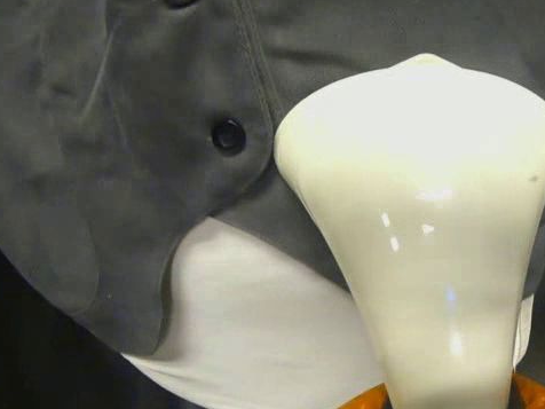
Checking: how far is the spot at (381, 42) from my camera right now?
4.7 inches or so.
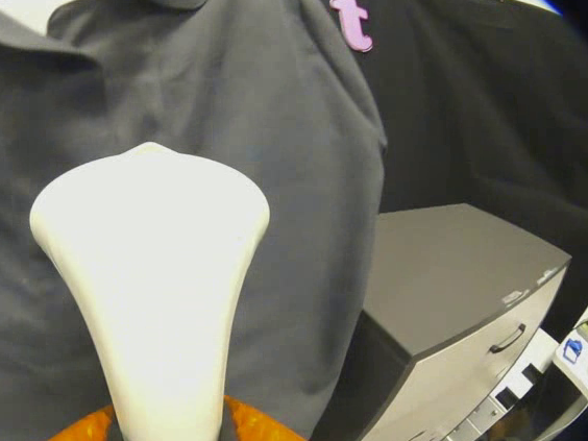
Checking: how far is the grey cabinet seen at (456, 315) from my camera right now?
13.5 inches or so.
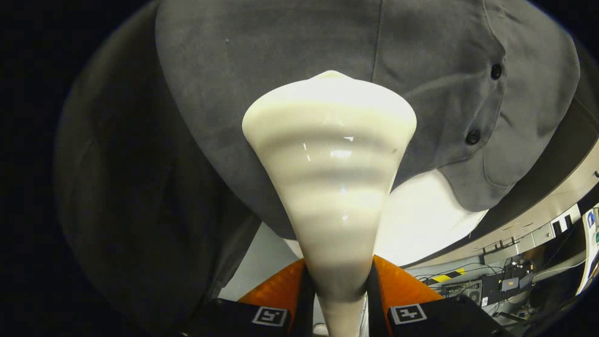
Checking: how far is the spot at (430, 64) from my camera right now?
3.6 inches or so.
